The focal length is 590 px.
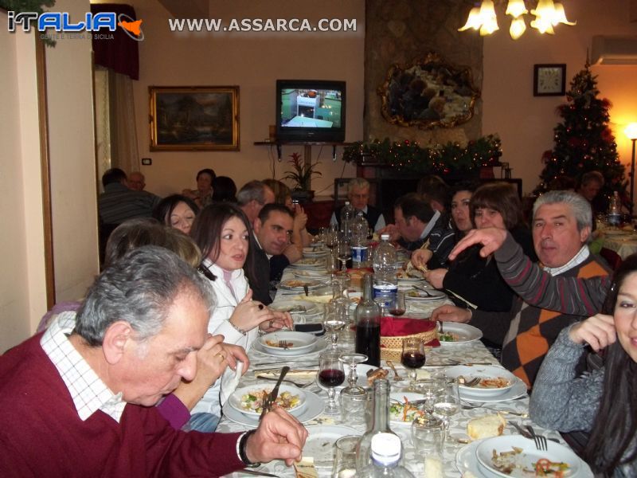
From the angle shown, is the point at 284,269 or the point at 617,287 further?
the point at 284,269

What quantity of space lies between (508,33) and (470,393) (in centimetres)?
875

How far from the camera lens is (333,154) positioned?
31.2 ft

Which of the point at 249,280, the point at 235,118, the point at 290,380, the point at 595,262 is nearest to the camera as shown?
the point at 290,380

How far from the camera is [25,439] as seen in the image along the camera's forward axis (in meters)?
1.01

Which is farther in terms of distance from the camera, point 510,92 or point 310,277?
point 510,92

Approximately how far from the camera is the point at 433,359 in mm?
2111

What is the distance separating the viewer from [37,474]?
1.03 meters

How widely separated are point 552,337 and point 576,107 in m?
7.52

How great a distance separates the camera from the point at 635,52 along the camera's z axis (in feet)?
29.8

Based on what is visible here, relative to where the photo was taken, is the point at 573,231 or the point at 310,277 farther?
the point at 310,277

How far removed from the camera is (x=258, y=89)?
938cm

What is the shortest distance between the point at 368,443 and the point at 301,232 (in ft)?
13.8

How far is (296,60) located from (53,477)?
8922 millimetres

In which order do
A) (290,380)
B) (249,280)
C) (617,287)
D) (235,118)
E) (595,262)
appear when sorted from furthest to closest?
1. (235,118)
2. (249,280)
3. (595,262)
4. (290,380)
5. (617,287)

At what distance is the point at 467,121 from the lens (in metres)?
9.22

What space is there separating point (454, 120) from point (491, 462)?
837 cm

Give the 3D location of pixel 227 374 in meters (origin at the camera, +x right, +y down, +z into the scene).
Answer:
(-0.31, 0.46, 2.02)

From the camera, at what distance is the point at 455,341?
2301 mm

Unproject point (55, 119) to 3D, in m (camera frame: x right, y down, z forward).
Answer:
(-1.59, -0.72, 3.55)

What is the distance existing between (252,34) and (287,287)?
22.7 ft

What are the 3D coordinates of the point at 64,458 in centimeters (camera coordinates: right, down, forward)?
(-46, 40, 107)

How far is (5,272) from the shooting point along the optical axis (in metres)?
3.11
